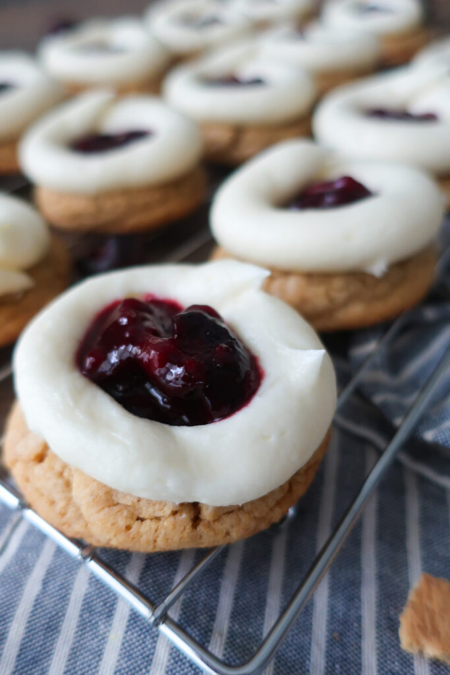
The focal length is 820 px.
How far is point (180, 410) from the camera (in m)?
0.183
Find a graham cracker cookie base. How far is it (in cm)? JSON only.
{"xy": [352, 292], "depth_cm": 24.1}
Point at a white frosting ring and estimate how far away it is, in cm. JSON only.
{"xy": [165, 447], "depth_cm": 17.6}
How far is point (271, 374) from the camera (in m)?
0.188
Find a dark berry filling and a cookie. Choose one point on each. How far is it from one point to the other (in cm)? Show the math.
Dark berry filling: pixel (169, 362), depth ~ 18.0 cm
Cookie: pixel (130, 511), depth ~ 18.2 cm
Offset across the image ~ 3.5 cm
Depth offset = 18.2 - 18.0 = 0.2 cm
Total distance = sqrt(offset across the image**2 + depth offset**2) = sqrt(3.5**2 + 0.2**2) = 3.5 cm
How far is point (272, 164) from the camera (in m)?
0.268
